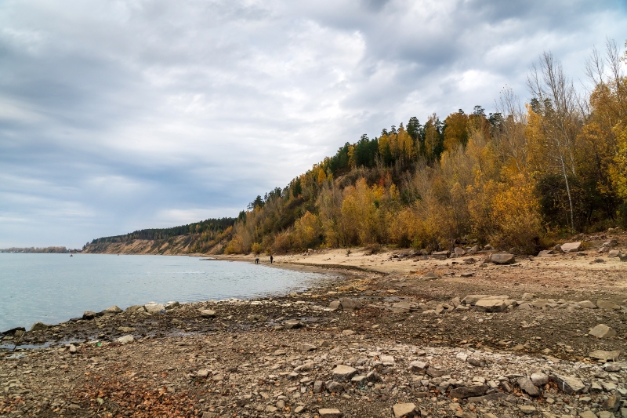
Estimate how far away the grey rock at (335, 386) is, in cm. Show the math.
Opposite edges: (325, 387), (344, 387)
Physical span ≈ 31.6 cm
Apparent span = 344 - 325 = 19 px
Focal length ≈ 310 px
Distance from the camera = focal length * physical span / apparent span = 310 * 31.6 / 19 = 515.6 cm
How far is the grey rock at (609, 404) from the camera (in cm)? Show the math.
Opposite edges: (602, 403), (619, 403)
Physical span ≈ 23.5 cm
Apparent span = 619 - 602 = 17 px
Distance from the camera = focal length * physical span / apparent span = 310 * 23.5 / 17 = 428.5 cm
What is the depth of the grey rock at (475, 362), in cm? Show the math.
Opposite edges: (466, 360), (485, 364)
Physical span ≈ 35.4 cm
Apparent span = sqrt((485 - 466)^2 + (364 - 360)^2) = 19 px
Distance from the camera = focal length * physical span / apparent span = 310 * 35.4 / 19 = 577.6 cm
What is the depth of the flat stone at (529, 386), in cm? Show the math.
Opposite edges: (519, 378), (536, 396)
Physical span ≈ 37.6 cm
Apparent span = sqrt((536 - 519)^2 + (396 - 378)^2) = 25 px
Distance from the camera = focal length * physical span / apparent span = 310 * 37.6 / 25 = 466.2 cm
